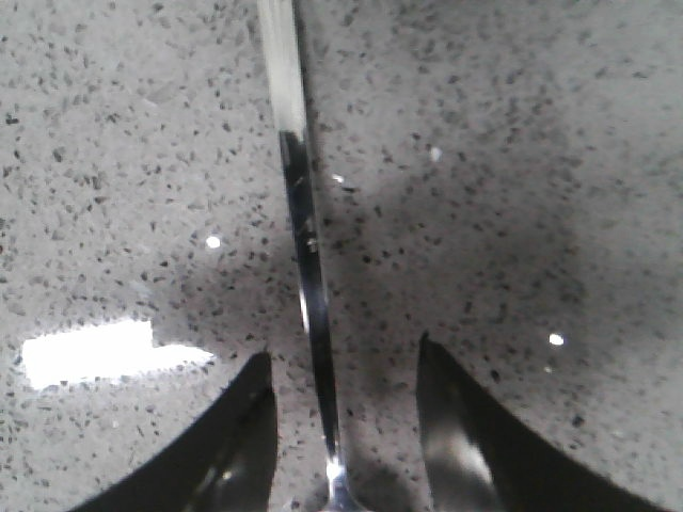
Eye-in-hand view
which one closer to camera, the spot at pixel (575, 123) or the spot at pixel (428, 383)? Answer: spot at pixel (428, 383)
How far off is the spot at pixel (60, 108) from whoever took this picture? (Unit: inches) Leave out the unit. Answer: 5.3
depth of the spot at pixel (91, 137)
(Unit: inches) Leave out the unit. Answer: 5.3
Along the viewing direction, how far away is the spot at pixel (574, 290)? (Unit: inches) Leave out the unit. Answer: 5.7
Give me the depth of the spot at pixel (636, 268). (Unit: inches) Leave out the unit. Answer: 5.7
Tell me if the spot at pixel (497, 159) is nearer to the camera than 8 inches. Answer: yes
